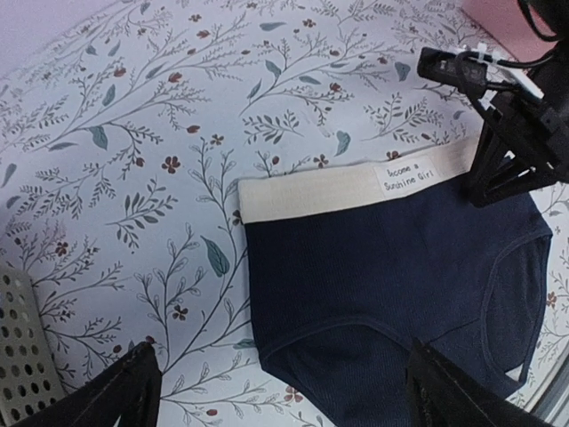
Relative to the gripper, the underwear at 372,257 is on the right.
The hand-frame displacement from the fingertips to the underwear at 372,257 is 6.9 cm right, 4.4 cm down and 12.6 cm forward.
